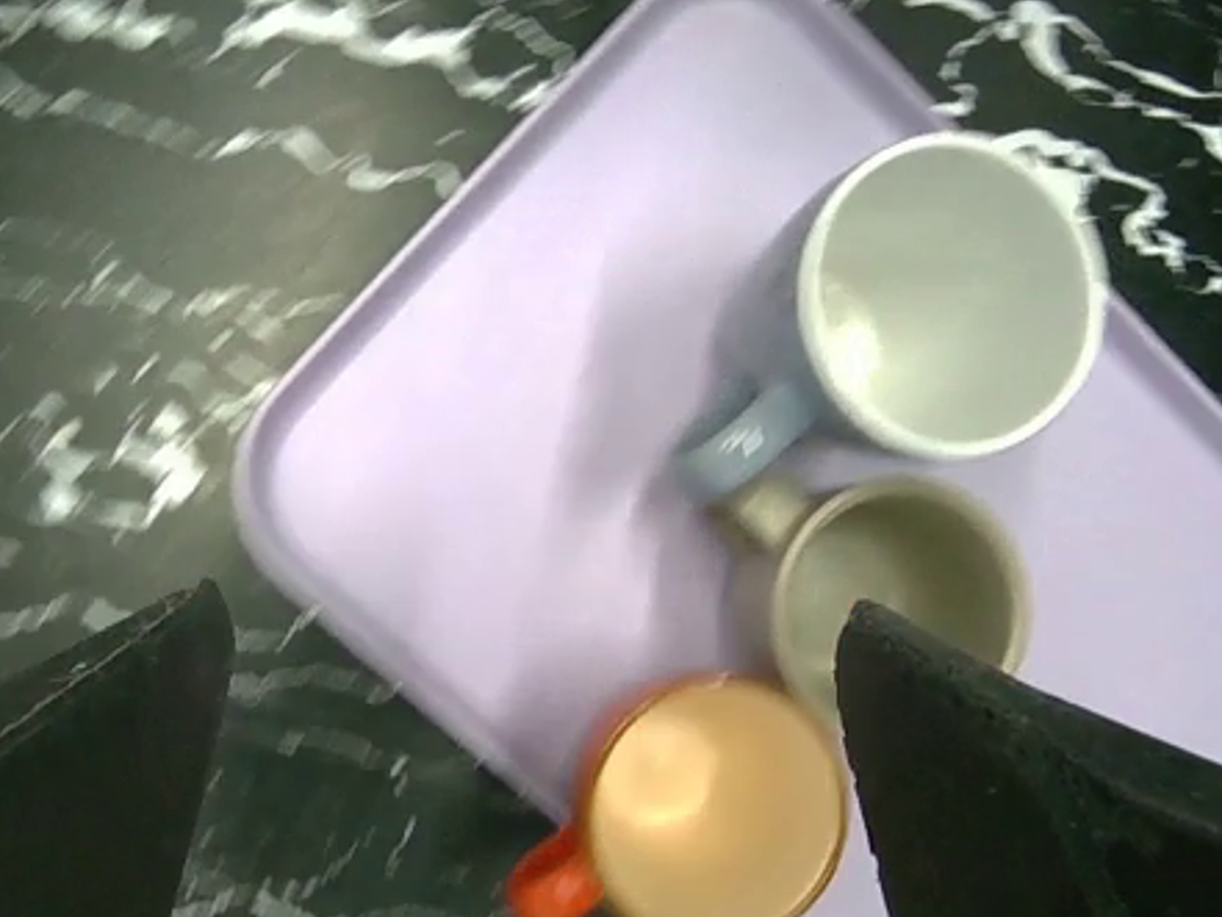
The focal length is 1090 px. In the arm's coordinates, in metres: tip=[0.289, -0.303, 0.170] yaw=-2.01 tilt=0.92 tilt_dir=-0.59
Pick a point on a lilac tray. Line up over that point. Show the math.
Lilac tray: pixel (453, 483)
Where the gripper would land: (430, 577)
Gap right in the picture ≈ 0.006 m
Gap up in the picture ≈ 0.026 m
Picture right, in the arm's axes = (cos(yaw), sin(yaw)) = (cos(-2.01), sin(-2.01)) = (-0.425, -0.905)
Picture up, in the arm's axes = (-sin(yaw), cos(yaw)) = (0.905, -0.425)
Move = gap right × picture right + gap up × picture up = 0.006 × (-0.425, -0.905) + 0.026 × (0.905, -0.425) = (0.021, -0.016) m
Target = tip + move = (0.289, -0.303) + (0.021, -0.016) = (0.310, -0.319) m
Distance to move = √(0.021² + (-0.016)²) = 0.026 m
Already lined up (within 0.02 m)? 0.026 ≥ 0.02, so no
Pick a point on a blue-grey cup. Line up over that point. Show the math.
Blue-grey cup: pixel (921, 314)
Where the gripper would land: (430, 577)
Gap right in the picture ≈ 0.126 m
Gap up in the picture ≈ 0.070 m
Picture right, in the arm's axes = (cos(yaw), sin(yaw)) = (cos(-2.01), sin(-2.01)) = (-0.425, -0.905)
Picture up, in the arm's axes = (-sin(yaw), cos(yaw)) = (0.905, -0.425)
Move = gap right × picture right + gap up × picture up = 0.126 × (-0.425, -0.905) + 0.070 × (0.905, -0.425) = (0.010, -0.144) m
Target = tip + move = (0.289, -0.303) + (0.010, -0.144) = (0.299, -0.447) m
Distance to move = √(0.010² + (-0.144)²) = 0.144 m
Already lined up (within 0.02 m)? 0.144 ≥ 0.02, so no
